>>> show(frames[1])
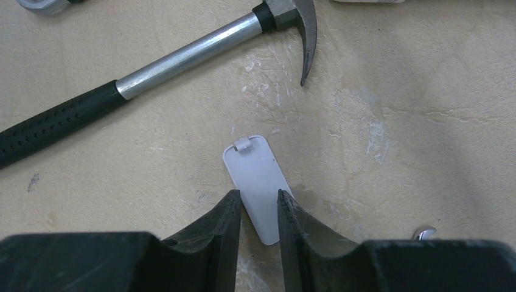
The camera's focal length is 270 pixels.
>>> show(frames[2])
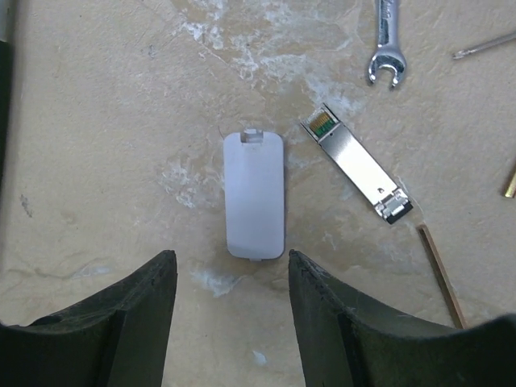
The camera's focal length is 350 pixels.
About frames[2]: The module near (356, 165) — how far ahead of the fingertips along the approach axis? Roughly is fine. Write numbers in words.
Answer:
twenty-nine millimetres
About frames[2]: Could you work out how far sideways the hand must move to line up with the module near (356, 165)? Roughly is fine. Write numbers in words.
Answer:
right: fifty-three millimetres
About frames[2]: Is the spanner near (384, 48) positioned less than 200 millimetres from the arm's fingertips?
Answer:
yes
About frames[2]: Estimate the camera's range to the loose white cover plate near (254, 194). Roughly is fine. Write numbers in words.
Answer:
one hundred sixty-three millimetres
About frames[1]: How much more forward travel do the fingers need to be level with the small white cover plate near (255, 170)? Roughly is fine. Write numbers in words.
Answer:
fourteen millimetres
